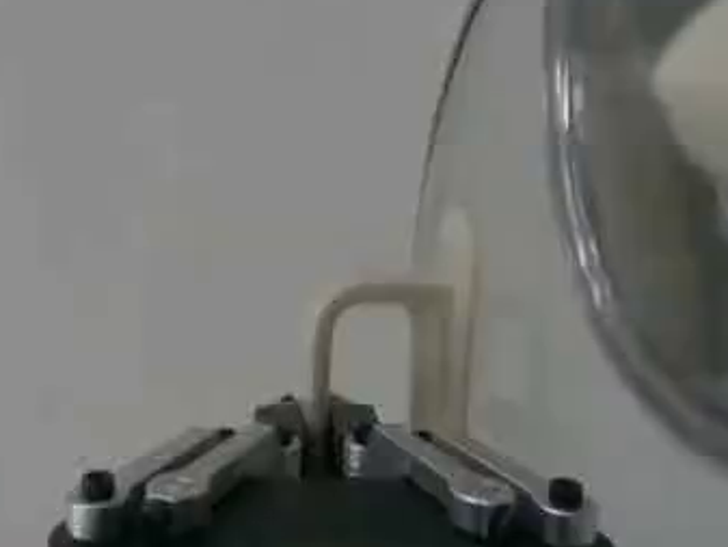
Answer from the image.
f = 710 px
Tell me the distance from the camera to point (338, 111).
(A) 2.311 m
(B) 4.868 m
(C) 1.097 m
(D) 0.521 m
=> D
Find the distance between point (264, 228) and the camera.
(A) 0.169 m
(B) 0.297 m
(C) 0.097 m
(D) 0.521 m
=> D
Taking depth into account, what's the distance between point (68, 269) and point (316, 5)?
(A) 0.270 m
(B) 0.382 m
=> A
How far does point (91, 132) lie from the point of view of this shot?
(A) 1.043 m
(B) 0.508 m
(C) 0.728 m
=> B
What's the camera's distance to point (541, 273)?
(A) 3.469 m
(B) 0.537 m
(C) 1.862 m
(D) 1.000 m
=> B
